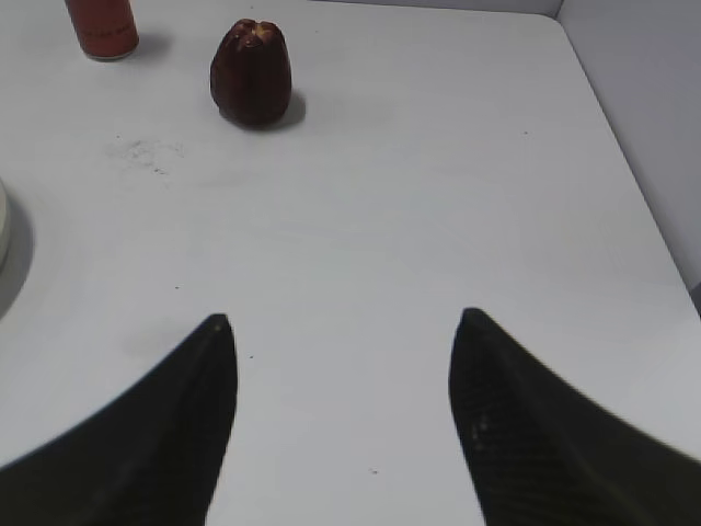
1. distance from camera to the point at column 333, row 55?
58.9 cm
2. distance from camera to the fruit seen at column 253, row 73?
45.7 cm
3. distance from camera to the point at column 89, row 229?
42.8 cm
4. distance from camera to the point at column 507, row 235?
42.3 cm
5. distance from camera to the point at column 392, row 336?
36.5 cm
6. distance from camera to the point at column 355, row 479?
31.1 cm
